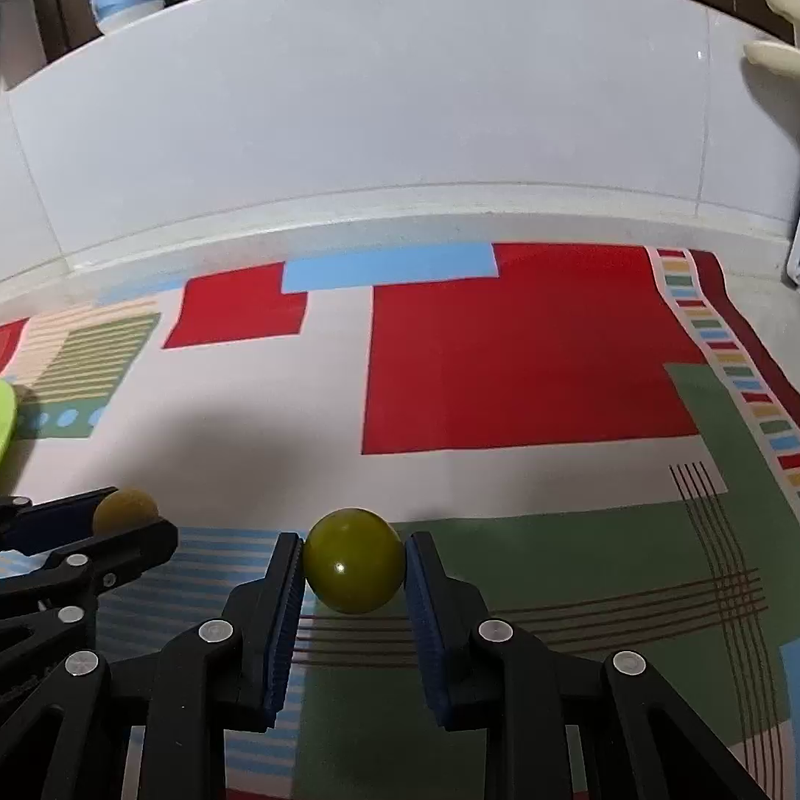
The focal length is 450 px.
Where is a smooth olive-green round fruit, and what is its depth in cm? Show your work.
Position in the image: (353, 555)
Endpoints: (353, 508), (353, 613)
Size in the image = 613 - 508 = 105 px
True size: about 2.7 cm
Distance from the camera = focal length * true size / size in the image = 450 * 2.7 / 105 = 11.6 cm
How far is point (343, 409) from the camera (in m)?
0.232
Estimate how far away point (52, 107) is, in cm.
24.9
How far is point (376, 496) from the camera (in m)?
0.191
